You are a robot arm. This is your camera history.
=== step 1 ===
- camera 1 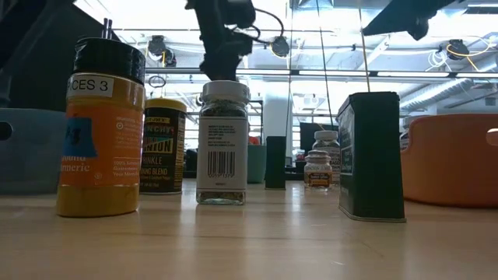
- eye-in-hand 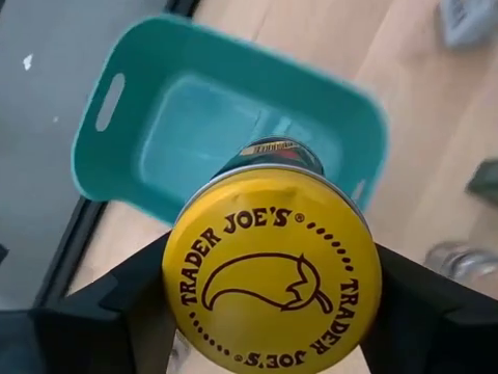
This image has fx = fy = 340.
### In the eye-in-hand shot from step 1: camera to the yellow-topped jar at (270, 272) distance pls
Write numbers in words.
seven centimetres

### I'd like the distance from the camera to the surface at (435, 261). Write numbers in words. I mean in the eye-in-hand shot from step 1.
twenty-eight centimetres

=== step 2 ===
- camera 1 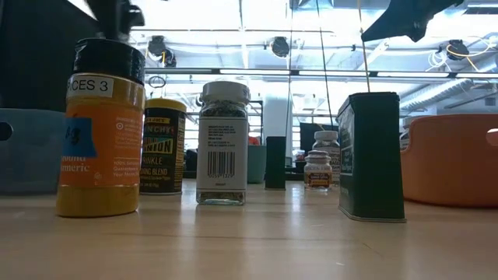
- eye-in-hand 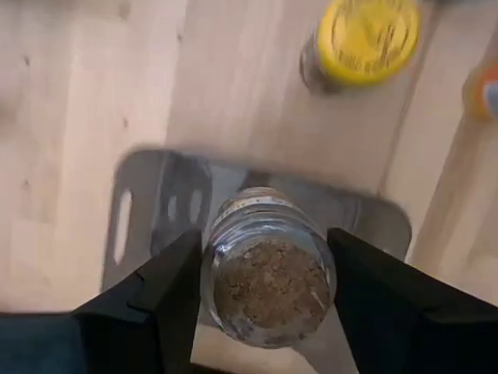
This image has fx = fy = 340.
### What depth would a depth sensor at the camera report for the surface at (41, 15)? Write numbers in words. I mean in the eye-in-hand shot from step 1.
one hundred eleven centimetres

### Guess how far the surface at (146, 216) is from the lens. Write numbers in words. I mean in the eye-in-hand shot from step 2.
thirty-one centimetres

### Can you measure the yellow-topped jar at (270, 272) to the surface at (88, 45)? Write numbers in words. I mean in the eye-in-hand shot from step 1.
one hundred twenty-five centimetres

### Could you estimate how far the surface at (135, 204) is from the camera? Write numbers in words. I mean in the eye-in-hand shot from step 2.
thirty-one centimetres

